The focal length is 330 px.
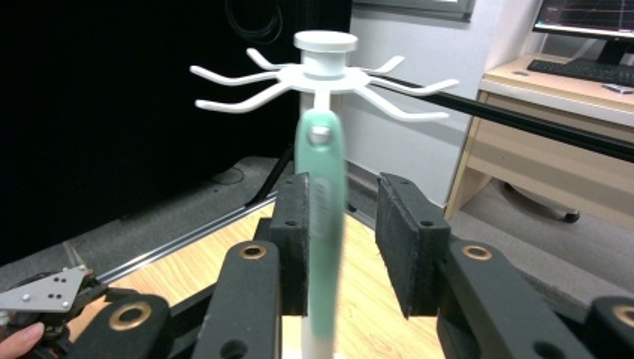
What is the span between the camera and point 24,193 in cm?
111.1

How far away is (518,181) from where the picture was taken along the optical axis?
1359mm

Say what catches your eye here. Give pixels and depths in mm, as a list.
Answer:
- teal handle [320,195]: 157 mm

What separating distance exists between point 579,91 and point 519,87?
0.588 ft

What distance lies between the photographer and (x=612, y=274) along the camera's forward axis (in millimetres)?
1396

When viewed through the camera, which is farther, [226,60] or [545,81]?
[226,60]

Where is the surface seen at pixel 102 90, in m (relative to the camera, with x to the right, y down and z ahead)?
(-0.758, -0.314, 1.143)

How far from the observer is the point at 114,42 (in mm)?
1101

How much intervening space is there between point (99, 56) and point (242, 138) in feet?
2.52

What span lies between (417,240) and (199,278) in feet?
1.83

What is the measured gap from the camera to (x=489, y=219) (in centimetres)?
168.9

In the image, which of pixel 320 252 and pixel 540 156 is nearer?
pixel 320 252

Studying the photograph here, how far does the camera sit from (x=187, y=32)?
4.170 feet

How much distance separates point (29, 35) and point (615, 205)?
1.98 meters

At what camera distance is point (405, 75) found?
4.973 ft

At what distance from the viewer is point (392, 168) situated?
69.51 inches

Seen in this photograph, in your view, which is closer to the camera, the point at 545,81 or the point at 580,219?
the point at 545,81

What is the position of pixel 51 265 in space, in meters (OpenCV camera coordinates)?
(-1.072, 0.350, 1.305)
